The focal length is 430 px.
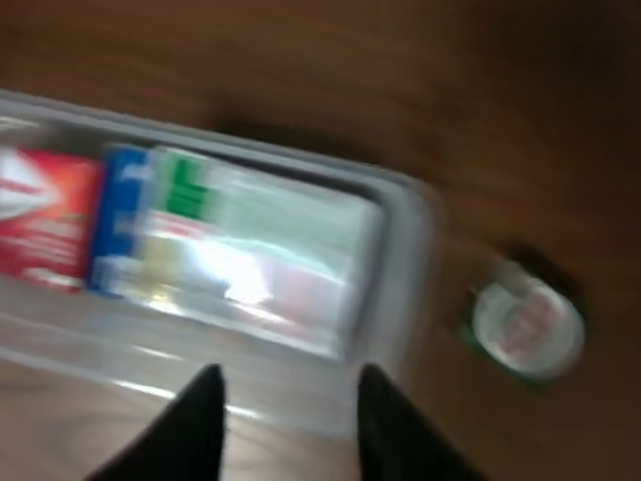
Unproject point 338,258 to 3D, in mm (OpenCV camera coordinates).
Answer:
(9, 10, 241)

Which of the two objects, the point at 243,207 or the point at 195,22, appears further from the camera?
the point at 195,22

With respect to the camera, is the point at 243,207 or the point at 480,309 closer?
the point at 243,207

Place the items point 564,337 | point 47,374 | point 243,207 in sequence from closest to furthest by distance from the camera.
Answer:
point 243,207 → point 564,337 → point 47,374

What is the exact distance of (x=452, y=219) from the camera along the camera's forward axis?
298 millimetres

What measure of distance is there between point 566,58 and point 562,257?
0.128 metres

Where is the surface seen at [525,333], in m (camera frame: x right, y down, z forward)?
(0.127, 0.058, 0.278)

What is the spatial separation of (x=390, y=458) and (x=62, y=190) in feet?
0.861

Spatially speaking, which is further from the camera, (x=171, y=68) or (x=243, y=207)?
(x=171, y=68)

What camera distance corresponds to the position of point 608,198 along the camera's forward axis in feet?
0.967

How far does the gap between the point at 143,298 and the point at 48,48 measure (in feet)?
0.608

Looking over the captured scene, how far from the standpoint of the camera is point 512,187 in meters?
0.295

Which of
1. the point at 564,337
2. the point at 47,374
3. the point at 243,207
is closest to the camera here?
the point at 243,207

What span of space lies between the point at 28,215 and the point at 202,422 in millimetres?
255

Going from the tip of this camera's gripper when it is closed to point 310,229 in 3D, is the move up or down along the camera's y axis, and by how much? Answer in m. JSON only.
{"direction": "up", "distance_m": 0.041}

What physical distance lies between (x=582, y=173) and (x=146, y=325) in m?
0.310

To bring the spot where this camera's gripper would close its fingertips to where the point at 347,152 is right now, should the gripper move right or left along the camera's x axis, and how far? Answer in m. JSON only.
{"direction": "right", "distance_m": 0.025}

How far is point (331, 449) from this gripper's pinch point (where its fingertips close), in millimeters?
259

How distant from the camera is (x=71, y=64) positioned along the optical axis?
286mm

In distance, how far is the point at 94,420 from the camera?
323mm

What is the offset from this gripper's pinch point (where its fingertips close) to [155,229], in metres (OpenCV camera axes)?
(-0.088, -0.041, 0.147)

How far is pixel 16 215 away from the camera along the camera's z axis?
26.0cm

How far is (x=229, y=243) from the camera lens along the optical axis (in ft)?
0.789

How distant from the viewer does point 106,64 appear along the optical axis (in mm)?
286

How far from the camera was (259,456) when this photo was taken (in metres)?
0.325

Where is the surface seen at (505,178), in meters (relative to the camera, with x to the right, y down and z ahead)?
(0.121, -0.041, 0.294)

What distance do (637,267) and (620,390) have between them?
8.7 cm
